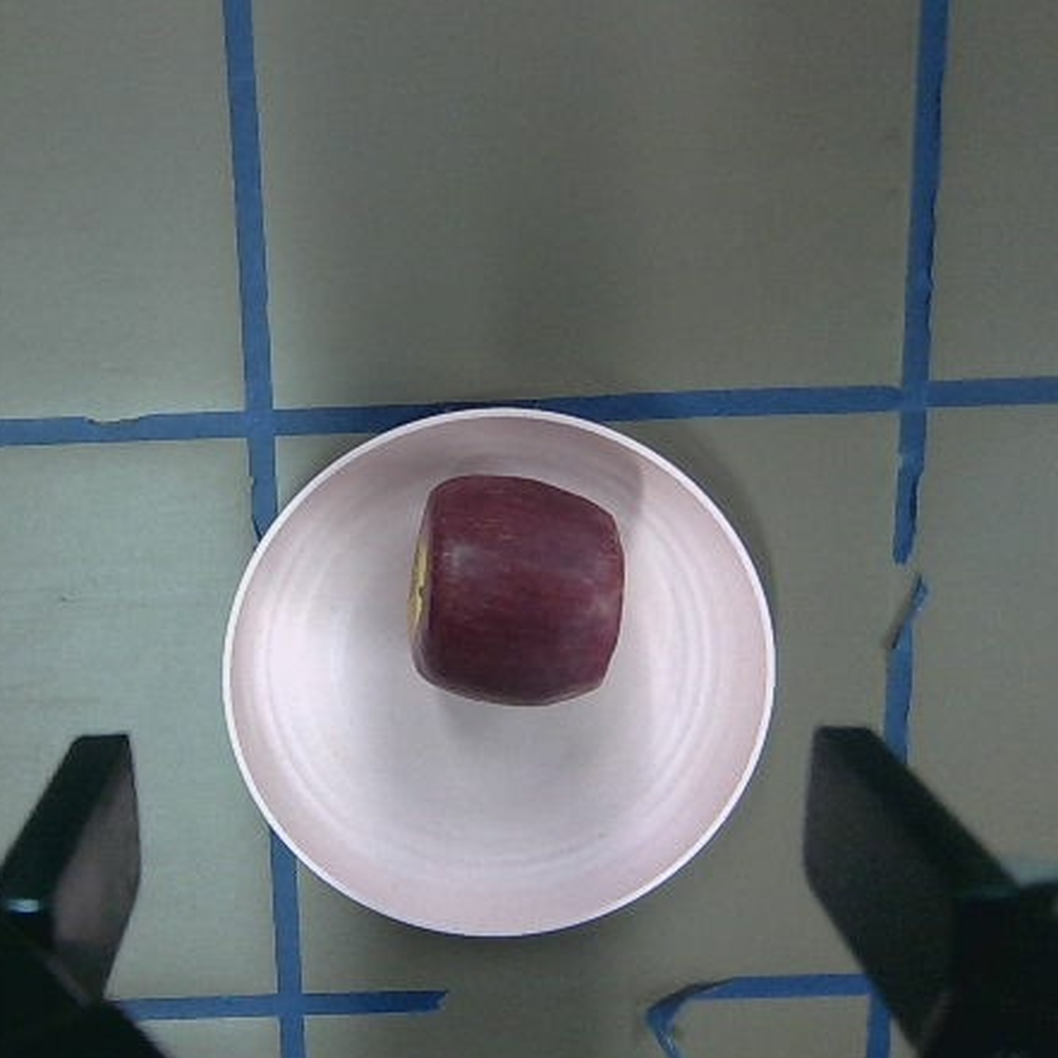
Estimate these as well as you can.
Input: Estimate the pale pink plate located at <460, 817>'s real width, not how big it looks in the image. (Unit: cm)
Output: 19.6 centimetres.
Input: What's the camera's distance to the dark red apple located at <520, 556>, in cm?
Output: 34.3 centimetres.
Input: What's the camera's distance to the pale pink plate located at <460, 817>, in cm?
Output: 43.2 centimetres.
